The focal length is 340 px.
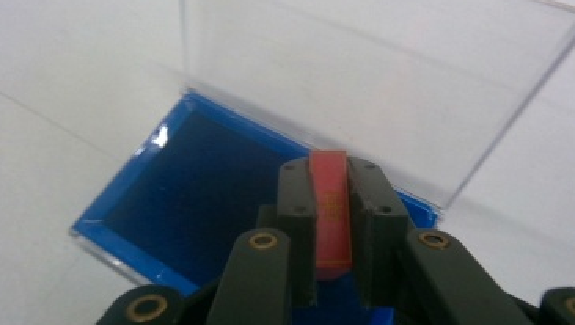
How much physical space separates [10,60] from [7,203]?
0.321 feet

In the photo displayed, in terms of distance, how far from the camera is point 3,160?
0.590 ft

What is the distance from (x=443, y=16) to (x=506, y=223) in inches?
5.38

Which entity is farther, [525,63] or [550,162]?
[525,63]

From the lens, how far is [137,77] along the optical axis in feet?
0.66

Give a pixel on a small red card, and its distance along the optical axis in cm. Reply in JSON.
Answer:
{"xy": [330, 215], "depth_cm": 9.4}

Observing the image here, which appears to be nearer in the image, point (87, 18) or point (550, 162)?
point (550, 162)

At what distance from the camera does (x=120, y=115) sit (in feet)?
0.62

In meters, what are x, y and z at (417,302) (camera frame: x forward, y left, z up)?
(0.065, -0.025, -0.027)

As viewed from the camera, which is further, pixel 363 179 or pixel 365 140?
pixel 365 140

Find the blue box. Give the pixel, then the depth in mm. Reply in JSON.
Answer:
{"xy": [200, 192], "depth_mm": 152}

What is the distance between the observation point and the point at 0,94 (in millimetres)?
200

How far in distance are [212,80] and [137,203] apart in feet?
0.28

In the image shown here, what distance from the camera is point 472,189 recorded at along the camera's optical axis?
16.4 centimetres

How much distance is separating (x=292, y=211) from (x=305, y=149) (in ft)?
0.26

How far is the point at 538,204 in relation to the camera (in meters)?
0.16

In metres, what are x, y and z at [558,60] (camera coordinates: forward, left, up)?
(0.199, -0.162, 0.061)

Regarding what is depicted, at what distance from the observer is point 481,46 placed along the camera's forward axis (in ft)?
0.67

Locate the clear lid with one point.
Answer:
(373,74)

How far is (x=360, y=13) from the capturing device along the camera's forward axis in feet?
0.72
